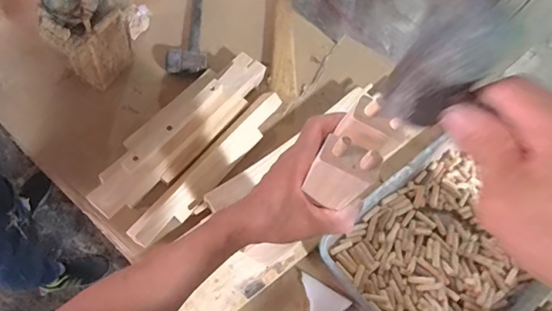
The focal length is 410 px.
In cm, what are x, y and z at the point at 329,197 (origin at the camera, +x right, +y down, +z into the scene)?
(4.6, 3.8, 38.2)

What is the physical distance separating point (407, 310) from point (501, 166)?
0.520 meters

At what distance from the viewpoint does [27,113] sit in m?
0.731

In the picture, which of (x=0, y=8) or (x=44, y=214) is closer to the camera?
(x=0, y=8)

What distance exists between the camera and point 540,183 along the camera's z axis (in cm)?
22.5

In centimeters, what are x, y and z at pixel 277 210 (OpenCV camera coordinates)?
(-0.1, 5.3, 40.1)

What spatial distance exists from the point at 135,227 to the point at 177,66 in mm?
326

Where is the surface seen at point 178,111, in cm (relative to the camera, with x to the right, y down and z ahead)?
(-17.5, -7.9, 72.4)

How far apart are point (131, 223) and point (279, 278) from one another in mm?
270

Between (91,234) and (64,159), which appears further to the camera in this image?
(91,234)

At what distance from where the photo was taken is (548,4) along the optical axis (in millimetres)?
1540

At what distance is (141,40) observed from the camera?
0.846 metres

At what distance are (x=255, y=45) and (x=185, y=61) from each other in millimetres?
288

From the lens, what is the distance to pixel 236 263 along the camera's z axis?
0.681 m

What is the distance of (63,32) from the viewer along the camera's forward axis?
25.89 inches

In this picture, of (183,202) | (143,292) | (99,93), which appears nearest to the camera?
(143,292)

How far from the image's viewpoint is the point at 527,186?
0.751 feet

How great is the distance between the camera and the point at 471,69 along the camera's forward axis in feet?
0.818

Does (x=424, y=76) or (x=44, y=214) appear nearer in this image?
(x=424, y=76)

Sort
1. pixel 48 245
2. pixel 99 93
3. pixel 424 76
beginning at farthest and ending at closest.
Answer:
pixel 48 245
pixel 99 93
pixel 424 76

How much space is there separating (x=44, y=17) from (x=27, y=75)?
185 millimetres

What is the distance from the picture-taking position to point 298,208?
40.0 cm

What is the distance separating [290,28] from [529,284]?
64.4 cm
